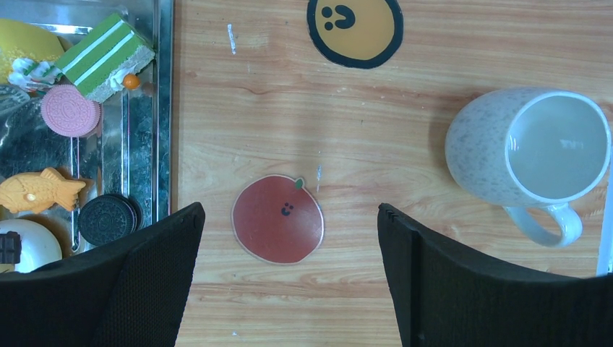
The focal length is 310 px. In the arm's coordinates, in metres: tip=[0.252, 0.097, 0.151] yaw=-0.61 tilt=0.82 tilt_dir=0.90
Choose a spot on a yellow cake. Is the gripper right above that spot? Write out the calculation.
Yellow cake: pixel (28, 43)
Going straight down, the gripper lands at: (288, 185)
Error right in the picture ~ -0.198 m
Error up in the picture ~ 0.112 m
Picture right, in the arm's axes = (cos(yaw), sin(yaw)) = (cos(-0.61), sin(-0.61)) = (0.820, -0.573)
Picture up, in the arm's axes = (-sin(yaw), cos(yaw)) = (0.573, 0.820)
Move = error right * picture right + error up * picture up = -0.198 * (0.820, -0.573) + 0.112 * (0.573, 0.820) = (-0.098, 0.205) m
Goal = tip + move = (0.252, 0.097) + (-0.098, 0.205) = (0.154, 0.302) m
Distance to move = sqrt((-0.098)**2 + 0.205**2) = 0.227 m
Lined up (within 0.02 m)? 0.227 >= 0.02, so no
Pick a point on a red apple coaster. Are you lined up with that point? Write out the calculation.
Red apple coaster: pixel (277, 216)
Going straight down, the gripper lands at: (288, 185)
Error right in the picture ~ -0.010 m
Error up in the picture ~ -0.029 m
Picture right, in the arm's axes = (cos(yaw), sin(yaw)) = (cos(-0.61), sin(-0.61)) = (0.820, -0.573)
Picture up, in the arm's axes = (-sin(yaw), cos(yaw)) = (0.573, 0.820)
Move = error right * picture right + error up * picture up = -0.010 * (0.820, -0.573) + (-0.029) * (0.573, 0.820) = (-0.025, -0.018) m
Goal = tip + move = (0.252, 0.097) + (-0.025, -0.018) = (0.227, 0.079) m
Distance to move = sqrt((-0.025)**2 + (-0.018)**2) = 0.031 m
Lined up (within 0.02 m)? 0.031 >= 0.02, so no
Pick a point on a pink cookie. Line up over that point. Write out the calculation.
Pink cookie: pixel (71, 112)
Going straight down, the gripper lands at: (288, 185)
Error right in the picture ~ -0.186 m
Error up in the picture ~ 0.064 m
Picture right, in the arm's axes = (cos(yaw), sin(yaw)) = (cos(-0.61), sin(-0.61)) = (0.820, -0.573)
Picture up, in the arm's axes = (-sin(yaw), cos(yaw)) = (0.573, 0.820)
Move = error right * picture right + error up * picture up = -0.186 * (0.820, -0.573) + 0.064 * (0.573, 0.820) = (-0.116, 0.159) m
Goal = tip + move = (0.252, 0.097) + (-0.116, 0.159) = (0.136, 0.256) m
Distance to move = sqrt((-0.116)**2 + 0.159**2) = 0.197 m
Lined up already (within 0.02 m)? 0.197 >= 0.02, so no
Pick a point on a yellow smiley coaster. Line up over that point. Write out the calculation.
Yellow smiley coaster: pixel (356, 27)
Going straight down, the gripper lands at: (288, 185)
Error right in the picture ~ 0.061 m
Error up in the picture ~ 0.144 m
Picture right, in the arm's axes = (cos(yaw), sin(yaw)) = (cos(-0.61), sin(-0.61)) = (0.820, -0.573)
Picture up, in the arm's axes = (-sin(yaw), cos(yaw)) = (0.573, 0.820)
Move = error right * picture right + error up * picture up = 0.061 * (0.820, -0.573) + 0.144 * (0.573, 0.820) = (0.133, 0.083) m
Goal = tip + move = (0.252, 0.097) + (0.133, 0.083) = (0.385, 0.180) m
Distance to move = sqrt(0.133**2 + 0.083**2) = 0.157 m
Lined up already (within 0.02 m)? 0.157 >= 0.02, so no
